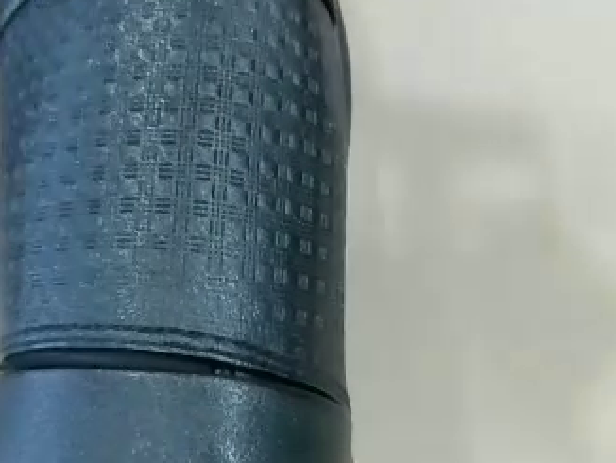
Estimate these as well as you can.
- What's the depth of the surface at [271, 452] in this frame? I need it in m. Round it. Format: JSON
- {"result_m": 0.09}
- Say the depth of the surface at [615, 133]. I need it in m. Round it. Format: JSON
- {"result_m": 0.26}
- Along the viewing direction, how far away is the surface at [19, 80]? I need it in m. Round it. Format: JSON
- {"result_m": 0.11}
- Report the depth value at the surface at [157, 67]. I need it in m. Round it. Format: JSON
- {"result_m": 0.10}
